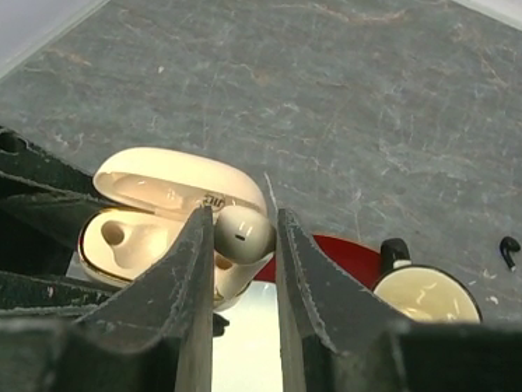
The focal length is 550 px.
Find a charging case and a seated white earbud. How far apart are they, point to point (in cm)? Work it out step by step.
Charging case: at (160, 184), depth ≈ 16.4 cm
Seated white earbud: at (244, 230), depth ≈ 14.0 cm
Gap in the image plane ≈ 2.8 cm
Depth gap = 16.4 - 14.0 = 2.4 cm
Straight-line distance = sqrt(gap in the image plane^2 + depth gap^2) = sqrt(2.8^2 + 2.4^2) = 3.7 cm
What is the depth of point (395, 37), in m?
0.701
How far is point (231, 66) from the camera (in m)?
0.683
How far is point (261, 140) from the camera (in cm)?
61.7
